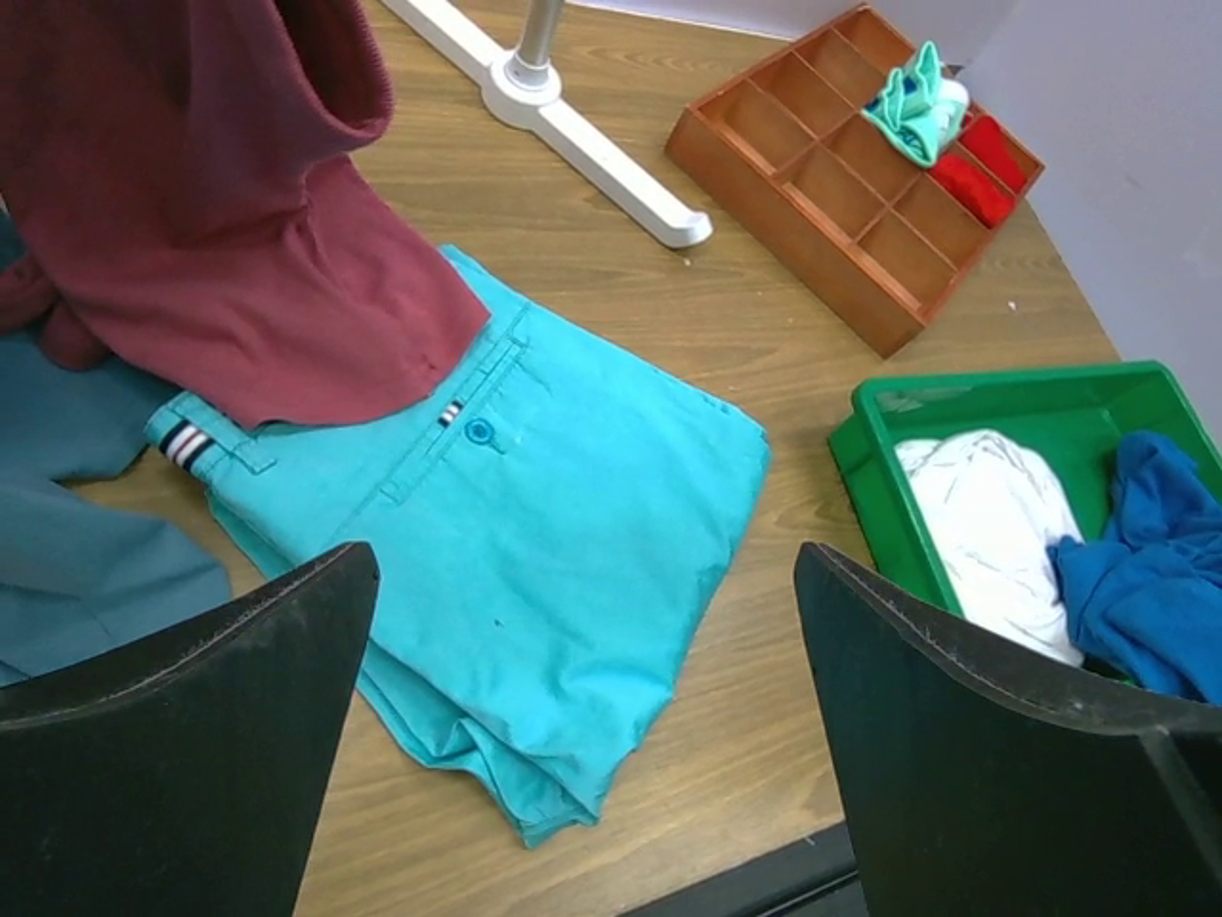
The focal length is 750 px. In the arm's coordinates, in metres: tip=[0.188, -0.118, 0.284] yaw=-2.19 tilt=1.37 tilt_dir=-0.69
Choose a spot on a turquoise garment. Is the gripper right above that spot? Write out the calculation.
Turquoise garment: pixel (554, 511)
Where the gripper would land: (415, 740)
Error right in the picture ≈ 0.061 m
Error up in the picture ≈ 0.127 m
Picture right, in the arm's axes = (cos(yaw), sin(yaw)) = (cos(-2.19), sin(-2.19)) = (-0.580, -0.814)
Picture up, in the arm's axes = (-sin(yaw), cos(yaw)) = (0.814, -0.580)
Move = error right × picture right + error up × picture up = 0.061 × (-0.580, -0.814) + 0.127 × (0.814, -0.580) = (0.068, -0.123) m
Goal = tip + move = (0.188, -0.118) + (0.068, -0.123) = (0.256, -0.241) m
Length of the move = √(0.068² + (-0.123)²) = 0.141 m
Lined up (within 0.02 m)? 0.141 ≥ 0.02, so no
